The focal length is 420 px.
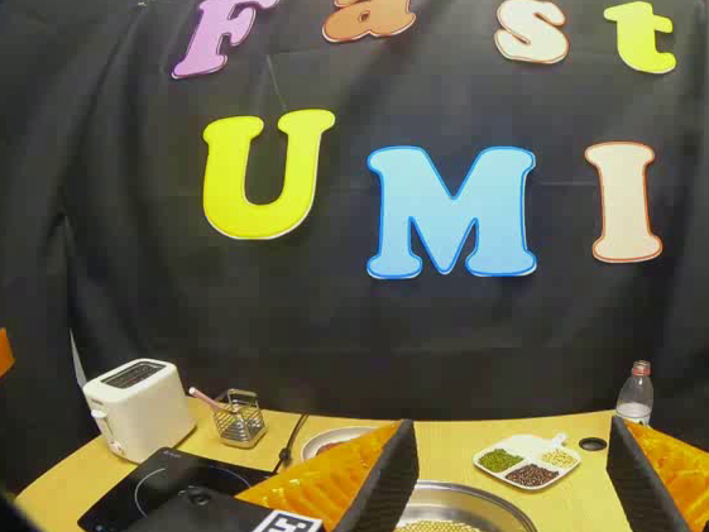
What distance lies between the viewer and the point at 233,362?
92.8cm

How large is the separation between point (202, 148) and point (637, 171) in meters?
1.011

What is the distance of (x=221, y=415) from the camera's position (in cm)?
74.1

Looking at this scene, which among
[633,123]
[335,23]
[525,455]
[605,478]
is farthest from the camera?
[335,23]

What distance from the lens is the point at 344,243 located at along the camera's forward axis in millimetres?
845

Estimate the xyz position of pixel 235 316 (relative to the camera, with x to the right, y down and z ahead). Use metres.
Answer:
(-0.282, 0.127, 0.911)

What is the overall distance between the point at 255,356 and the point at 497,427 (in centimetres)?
55.7

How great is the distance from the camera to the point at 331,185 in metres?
0.843

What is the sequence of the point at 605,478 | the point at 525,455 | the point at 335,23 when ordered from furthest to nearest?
the point at 335,23 → the point at 525,455 → the point at 605,478

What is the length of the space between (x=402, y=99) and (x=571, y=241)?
0.507 meters

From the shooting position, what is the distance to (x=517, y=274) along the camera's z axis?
30.74 inches

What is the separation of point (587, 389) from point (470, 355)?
0.288m

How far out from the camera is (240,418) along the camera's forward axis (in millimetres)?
736

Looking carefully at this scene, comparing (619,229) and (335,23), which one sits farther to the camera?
(335,23)

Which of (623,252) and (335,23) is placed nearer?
(623,252)

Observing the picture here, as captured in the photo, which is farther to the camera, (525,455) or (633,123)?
(633,123)

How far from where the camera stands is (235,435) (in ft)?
2.354

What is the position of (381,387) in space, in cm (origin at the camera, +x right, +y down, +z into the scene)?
(4.3, 29.6, 85.3)

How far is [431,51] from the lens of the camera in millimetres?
786

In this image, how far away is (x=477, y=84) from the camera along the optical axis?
2.536 ft

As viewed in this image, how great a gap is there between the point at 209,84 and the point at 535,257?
916 millimetres

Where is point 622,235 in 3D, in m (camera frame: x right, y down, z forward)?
(0.566, -0.075, 0.728)

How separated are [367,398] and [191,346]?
462mm
